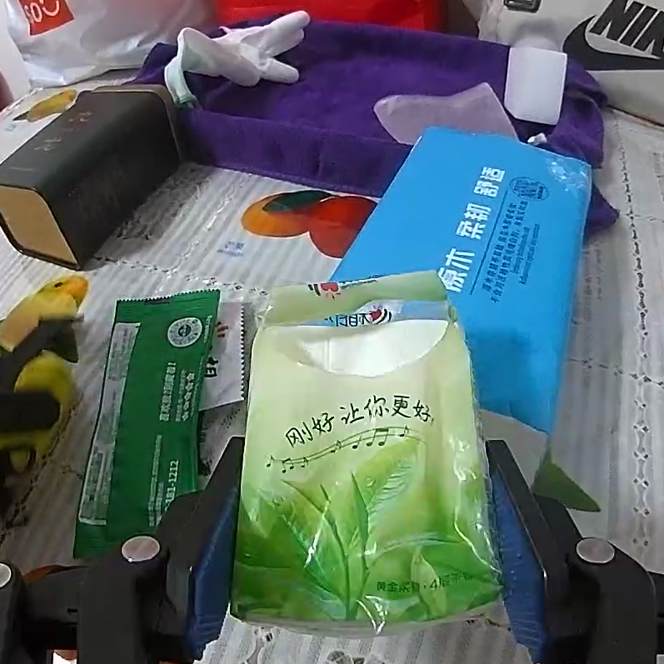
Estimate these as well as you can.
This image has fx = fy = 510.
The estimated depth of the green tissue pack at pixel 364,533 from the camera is 9.1cm.
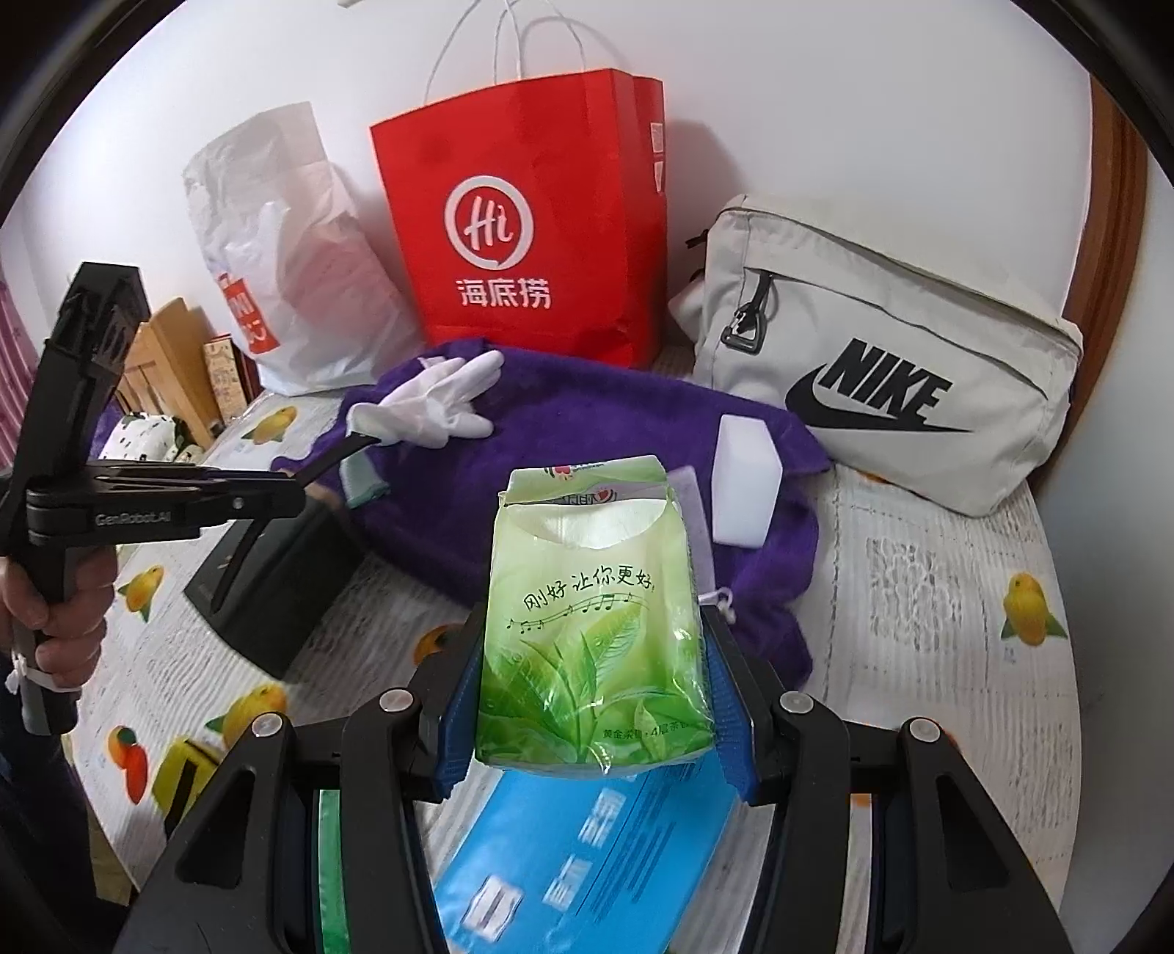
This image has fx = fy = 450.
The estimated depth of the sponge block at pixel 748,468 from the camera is 22.9cm.
